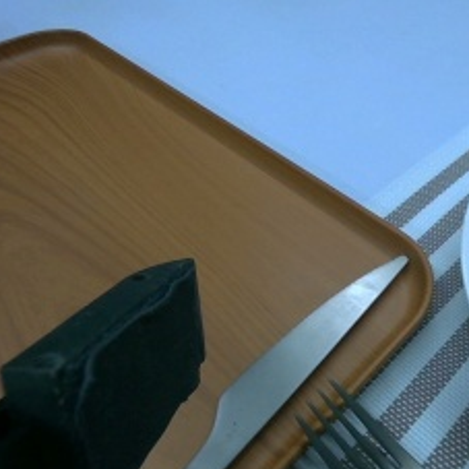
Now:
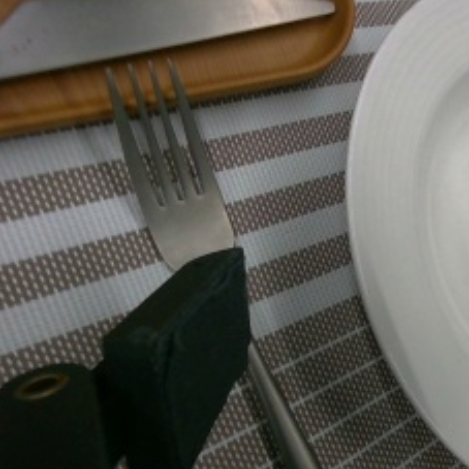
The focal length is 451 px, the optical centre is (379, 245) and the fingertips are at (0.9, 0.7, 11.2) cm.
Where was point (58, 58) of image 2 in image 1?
[256, 425]
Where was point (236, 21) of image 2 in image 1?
[350, 315]
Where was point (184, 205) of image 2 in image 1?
out of view
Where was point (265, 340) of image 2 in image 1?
out of view
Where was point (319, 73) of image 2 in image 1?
[428, 311]
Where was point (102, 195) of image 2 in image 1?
out of view
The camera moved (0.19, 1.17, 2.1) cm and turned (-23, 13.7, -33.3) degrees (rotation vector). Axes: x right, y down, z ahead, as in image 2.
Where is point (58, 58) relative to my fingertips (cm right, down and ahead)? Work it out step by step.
In image 1: (256, 425)
Lens distortion: small
With the camera's turn undone = (256, 425) rotated by (23, -13.7, 33.3) degrees = (108, 119)
Disparity in y = 119 - 58 = 61 px
Pixels from centre = 119 - 245 = -126 px
Depth = (focal length × move down - pixels from centre × move ahead) / disparity = (451 × 1.17 - (-126) × 2.1) / 61 = (527.67 - (-264.6)) / 61 = 792.27 / 61 = 13.0 cm
Right of the camera = (x - centre x) × depth / focal length = (58 - 379) × 13.0 / 451 = -9.3 cm
Down from the camera = (y - centre y) × depth / focal length = (58 - 245) × 13.0 / 451 = -5.4 cm
From the fingertips = (right, down, depth) - fingertips = (-9.3, -5.4, 13.0) - (0.9, 0.7, 11.2) = (-10.2, -6.1, 1.8) cm
If I closed now, would that point be between the fingertips? no
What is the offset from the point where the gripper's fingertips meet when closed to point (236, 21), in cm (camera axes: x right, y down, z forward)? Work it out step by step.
In image 1: (350, 315)
Lens distortion: small
With the camera's turn undone = (350, 315) rotated by (23, -13.7, 33.3) degrees = (258, 76)
Disparity in y = 76 - 21 = 55 px
Pixels from centre = 76 - 245 = -169 px
Depth = (focal length × move down - pixels from centre × move ahead) / disparity = (451 × 1.17 - (-169) × 2.1) / 55 = (527.67 - (-354.9)) / 55 = 882.57 / 55 = 16.0 cm
Right of the camera = (x - centre x) × depth / focal length = (236 - 379) × 16.0 / 451 = -5.1 cm
Down from the camera = (y - centre y) × depth / focal length = (21 - 245) × 16.0 / 451 = -7.9 cm
From the fingertips = (right, down, depth) - fingertips = (-5.1, -7.9, 16.0) - (0.9, 0.7, 11.2) = (-6.0, -8.6, 4.8) cm
If I closed now, would that point be between the fingertips? no
